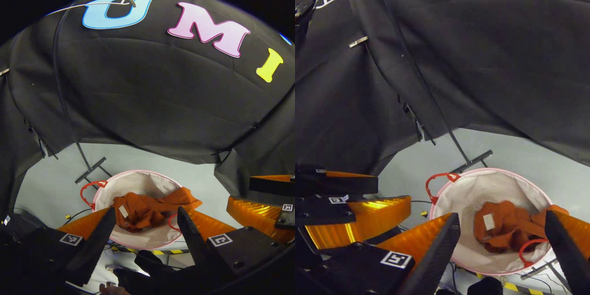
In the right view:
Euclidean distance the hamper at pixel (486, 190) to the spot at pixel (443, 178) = 18.3 in
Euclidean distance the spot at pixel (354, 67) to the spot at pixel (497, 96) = 32.1 in
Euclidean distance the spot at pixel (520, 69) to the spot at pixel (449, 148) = 30.3 in
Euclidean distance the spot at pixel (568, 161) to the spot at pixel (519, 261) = 29.6 in
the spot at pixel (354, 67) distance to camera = 32.9 in
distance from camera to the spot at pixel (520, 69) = 22.4 in
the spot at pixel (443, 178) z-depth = 43.5 in
